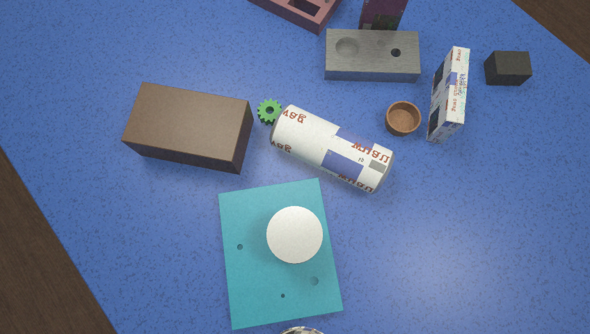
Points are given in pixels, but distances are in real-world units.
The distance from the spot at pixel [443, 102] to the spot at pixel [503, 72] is 10 cm.
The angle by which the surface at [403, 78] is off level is 90°.
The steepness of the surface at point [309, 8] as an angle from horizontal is 90°.
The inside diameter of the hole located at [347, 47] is 3 cm.
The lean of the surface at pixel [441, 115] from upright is 0°.
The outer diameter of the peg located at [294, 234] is 5 cm.
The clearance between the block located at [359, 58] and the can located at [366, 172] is 6 cm.
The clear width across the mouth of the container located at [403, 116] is 4 cm.
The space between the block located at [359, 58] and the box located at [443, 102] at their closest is 2 cm.
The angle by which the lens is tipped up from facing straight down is 17°.
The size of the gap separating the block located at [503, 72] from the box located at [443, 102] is 5 cm.
